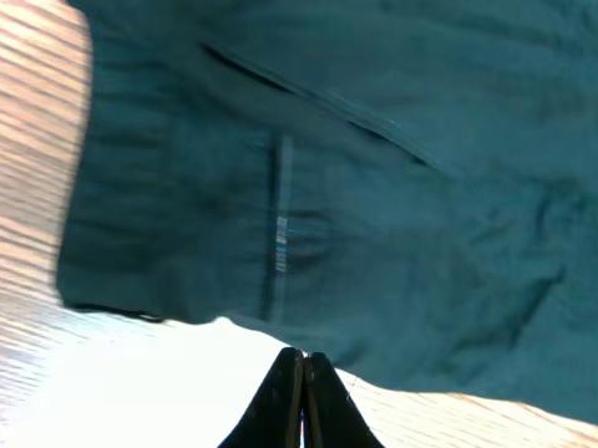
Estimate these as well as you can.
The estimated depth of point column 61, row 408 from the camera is 9.4 inches.
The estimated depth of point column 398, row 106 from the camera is 9.0 inches.
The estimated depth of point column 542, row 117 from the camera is 9.5 inches.
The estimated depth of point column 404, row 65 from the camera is 8.9 inches.
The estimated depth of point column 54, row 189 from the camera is 8.4 inches.
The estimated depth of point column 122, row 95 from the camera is 8.2 inches.
